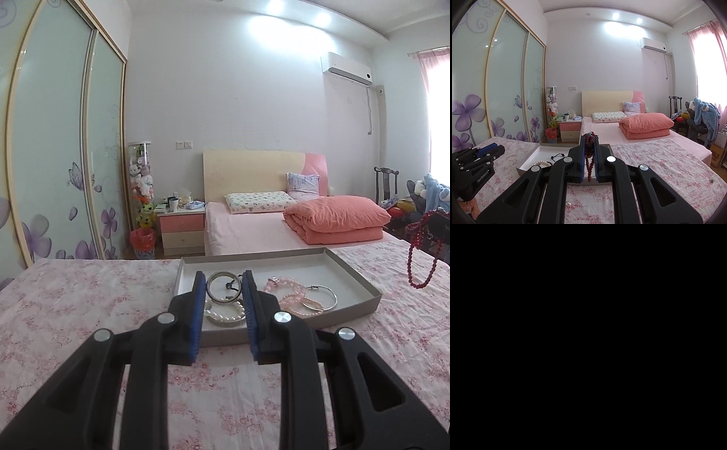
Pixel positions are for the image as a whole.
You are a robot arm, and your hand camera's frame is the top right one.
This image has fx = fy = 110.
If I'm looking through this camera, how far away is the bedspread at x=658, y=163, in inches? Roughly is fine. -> It's 12in away.
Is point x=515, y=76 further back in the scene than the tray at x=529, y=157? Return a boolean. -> true
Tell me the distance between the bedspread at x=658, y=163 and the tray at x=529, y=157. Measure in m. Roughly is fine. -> About 0.49m, straight-line.
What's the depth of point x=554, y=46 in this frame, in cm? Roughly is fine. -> Point x=554, y=46 sits about 214cm away.
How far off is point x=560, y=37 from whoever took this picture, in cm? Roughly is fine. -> I'd say 210cm.
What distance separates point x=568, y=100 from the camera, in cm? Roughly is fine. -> That's 236cm.
